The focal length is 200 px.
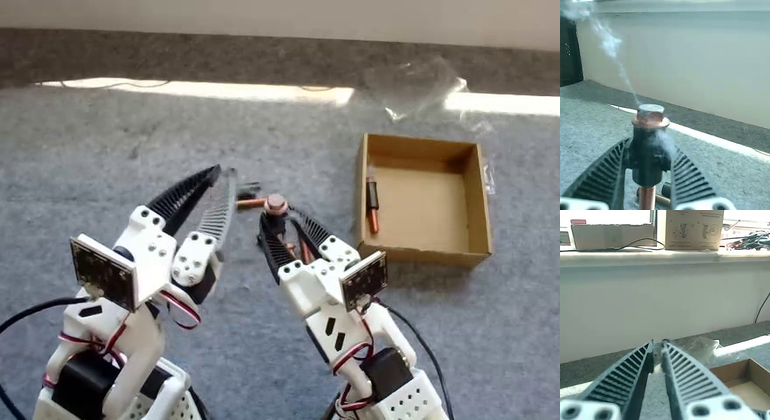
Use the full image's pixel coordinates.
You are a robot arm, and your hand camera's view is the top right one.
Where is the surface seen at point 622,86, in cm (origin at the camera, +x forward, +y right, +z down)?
(68.2, -14.8, -6.5)

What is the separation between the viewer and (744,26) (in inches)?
16.41

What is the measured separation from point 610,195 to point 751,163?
1.044 feet

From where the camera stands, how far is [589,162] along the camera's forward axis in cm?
33.6

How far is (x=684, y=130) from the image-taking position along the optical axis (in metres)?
0.438

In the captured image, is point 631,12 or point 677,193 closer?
point 677,193

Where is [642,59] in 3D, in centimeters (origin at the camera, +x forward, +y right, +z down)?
(59.5, -6.8, -13.7)

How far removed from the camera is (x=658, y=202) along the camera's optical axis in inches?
10.26

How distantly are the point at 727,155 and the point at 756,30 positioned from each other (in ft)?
0.847

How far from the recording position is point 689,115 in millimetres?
509

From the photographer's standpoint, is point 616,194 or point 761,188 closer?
point 616,194

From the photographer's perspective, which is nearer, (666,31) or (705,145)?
(705,145)

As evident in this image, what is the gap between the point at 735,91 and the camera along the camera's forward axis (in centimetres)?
47.2

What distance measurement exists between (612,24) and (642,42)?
127 mm

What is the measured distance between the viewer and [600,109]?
0.534 meters

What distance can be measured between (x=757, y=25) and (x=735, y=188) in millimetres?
316

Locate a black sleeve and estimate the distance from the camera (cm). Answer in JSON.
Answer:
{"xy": [646, 159], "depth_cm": 10.8}

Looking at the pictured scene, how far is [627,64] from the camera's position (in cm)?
63.6

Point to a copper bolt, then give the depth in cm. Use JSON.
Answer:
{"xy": [650, 114], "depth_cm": 10.2}
